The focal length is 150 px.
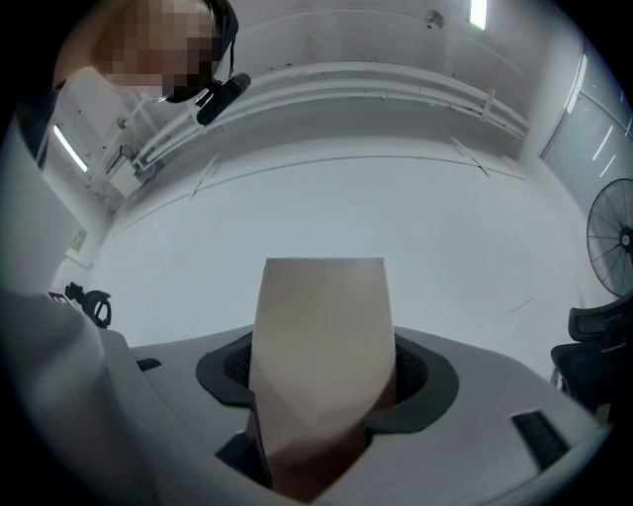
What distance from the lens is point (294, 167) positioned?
93.5 cm

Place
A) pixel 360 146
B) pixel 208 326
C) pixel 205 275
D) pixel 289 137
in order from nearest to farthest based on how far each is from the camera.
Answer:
pixel 208 326, pixel 205 275, pixel 360 146, pixel 289 137

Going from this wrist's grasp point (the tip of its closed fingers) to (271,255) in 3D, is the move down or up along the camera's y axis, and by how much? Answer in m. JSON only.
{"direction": "up", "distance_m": 0.036}

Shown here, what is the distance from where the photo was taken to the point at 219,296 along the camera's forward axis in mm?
579

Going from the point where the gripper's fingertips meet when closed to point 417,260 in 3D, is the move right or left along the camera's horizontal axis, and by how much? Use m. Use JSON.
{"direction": "right", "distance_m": 0.417}

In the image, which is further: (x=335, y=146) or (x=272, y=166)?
(x=335, y=146)

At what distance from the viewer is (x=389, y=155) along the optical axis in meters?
0.90

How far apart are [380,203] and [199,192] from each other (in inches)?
54.54

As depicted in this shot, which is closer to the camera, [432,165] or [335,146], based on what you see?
[432,165]

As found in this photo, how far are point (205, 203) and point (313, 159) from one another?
0.85 meters

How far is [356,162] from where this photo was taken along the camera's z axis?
35.03 inches

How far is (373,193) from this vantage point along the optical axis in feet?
2.45

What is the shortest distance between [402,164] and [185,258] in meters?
1.49

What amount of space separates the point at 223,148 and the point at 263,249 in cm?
176.4

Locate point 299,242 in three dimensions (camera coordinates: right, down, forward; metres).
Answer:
(-0.089, -0.040, 0.660)

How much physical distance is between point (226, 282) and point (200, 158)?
6.367ft

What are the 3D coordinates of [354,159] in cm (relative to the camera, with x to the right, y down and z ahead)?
(24.1, -62.6, 90.7)

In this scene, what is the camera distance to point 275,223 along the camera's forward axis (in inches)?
28.56

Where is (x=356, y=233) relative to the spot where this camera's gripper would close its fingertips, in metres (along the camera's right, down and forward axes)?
(0.173, -0.132, 0.540)

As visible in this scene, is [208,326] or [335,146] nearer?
[208,326]

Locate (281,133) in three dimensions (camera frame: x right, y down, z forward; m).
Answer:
(-0.416, -1.303, 1.374)

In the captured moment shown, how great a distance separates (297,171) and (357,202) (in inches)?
18.64

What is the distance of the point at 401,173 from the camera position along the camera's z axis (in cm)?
80.6

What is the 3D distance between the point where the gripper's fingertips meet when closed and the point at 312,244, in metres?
0.55

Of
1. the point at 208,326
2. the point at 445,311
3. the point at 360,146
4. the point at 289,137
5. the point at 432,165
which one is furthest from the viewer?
the point at 289,137

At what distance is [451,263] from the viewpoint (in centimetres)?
52.2

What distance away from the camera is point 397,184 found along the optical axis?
2.503 ft
